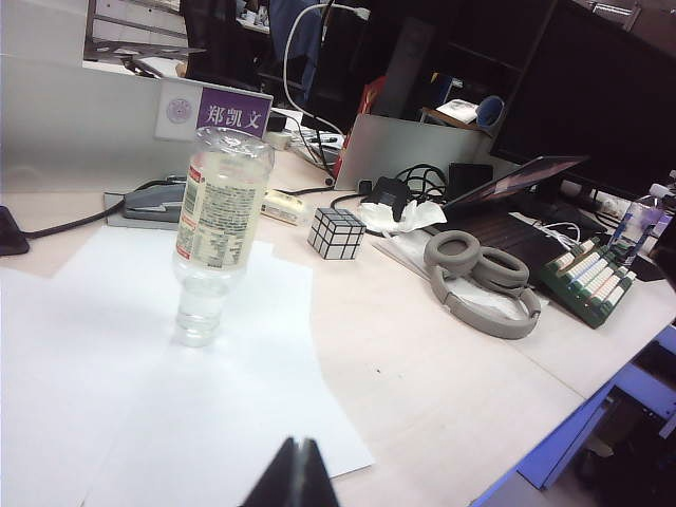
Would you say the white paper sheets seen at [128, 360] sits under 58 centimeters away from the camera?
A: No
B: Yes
B
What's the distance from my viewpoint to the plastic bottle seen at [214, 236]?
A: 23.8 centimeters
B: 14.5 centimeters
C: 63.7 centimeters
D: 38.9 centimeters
D
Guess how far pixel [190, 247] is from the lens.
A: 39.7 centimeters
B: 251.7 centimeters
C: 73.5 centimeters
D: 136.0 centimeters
A
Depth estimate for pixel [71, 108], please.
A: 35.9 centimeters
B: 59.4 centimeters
B
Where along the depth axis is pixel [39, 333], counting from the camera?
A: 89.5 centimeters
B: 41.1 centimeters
B
